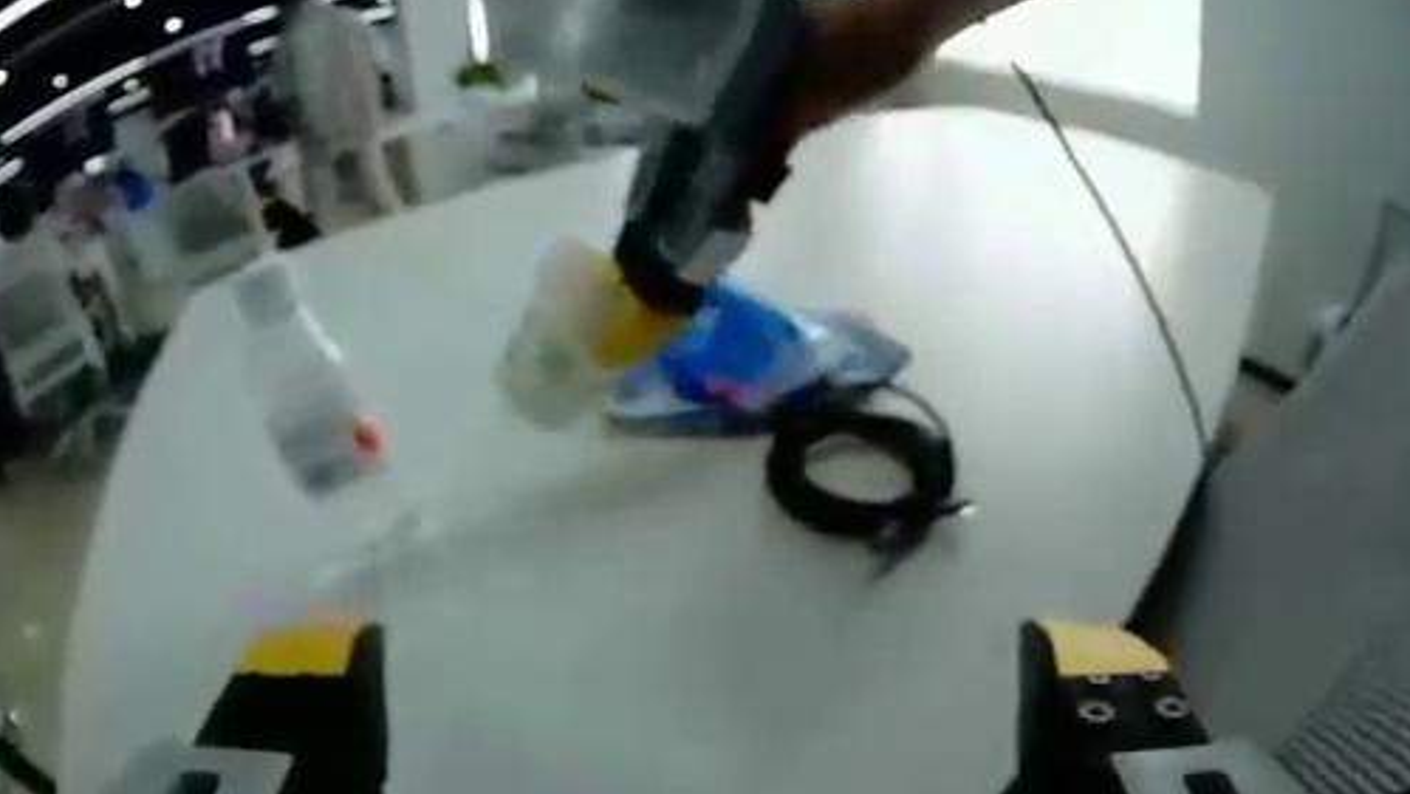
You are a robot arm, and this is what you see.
What's the minimum gripper opening that fits around the cup at pixel (552, 320)? Roughly is fine. -> 59 mm.
As seen in the photo, which lies farther from the camera: the blue packet at pixel (761, 357) or the cup at pixel (552, 320)? -> The blue packet.
What is the depth value of the bottle at pixel (303, 397)? Roughly is fine. -> 236 mm.
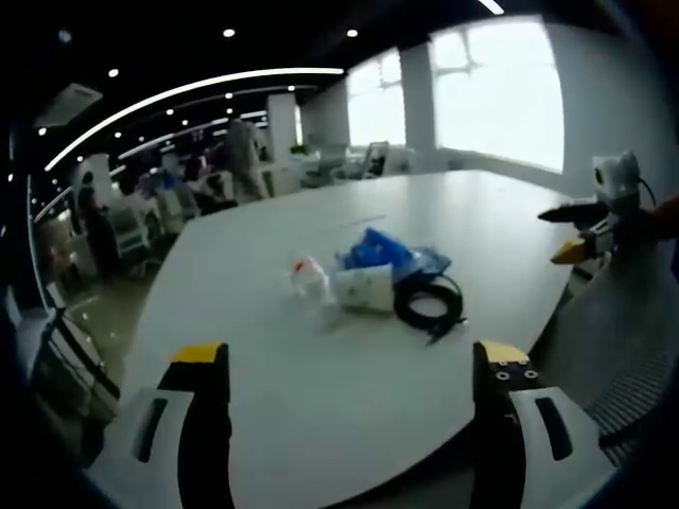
As seen in the photo, which lies farther from the camera: the wrapper at pixel (309, 278) or the bag at pixel (384, 256)? -> The bag.
What is the depth value of the cup at pixel (366, 287)? Roughly is fine. -> 316 mm.
